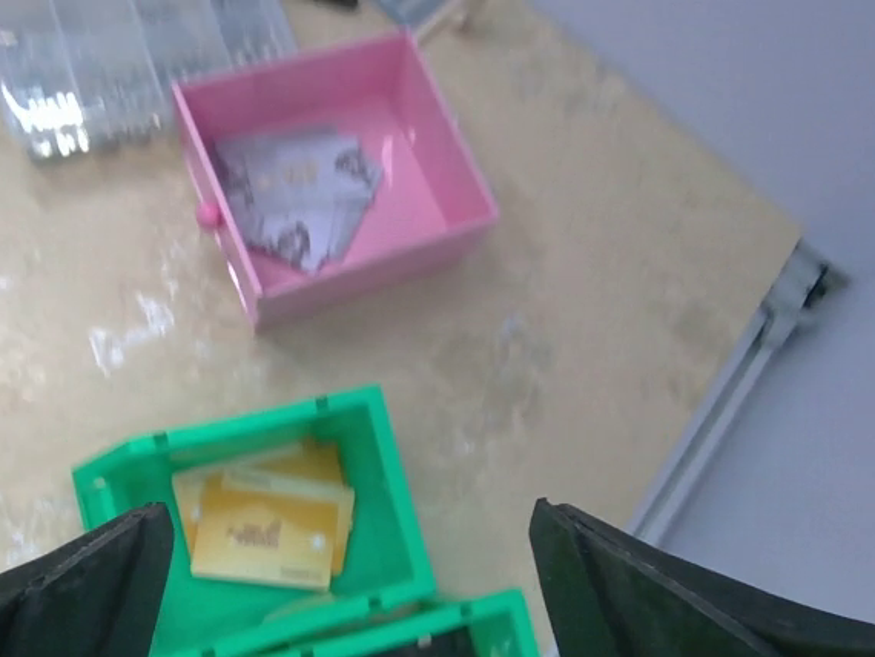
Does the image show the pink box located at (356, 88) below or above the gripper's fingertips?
In the image, the pink box located at (356, 88) is above the gripper's fingertips.
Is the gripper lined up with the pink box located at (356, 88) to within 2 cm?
No.
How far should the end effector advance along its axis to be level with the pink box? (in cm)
About 41.4 cm along the axis.
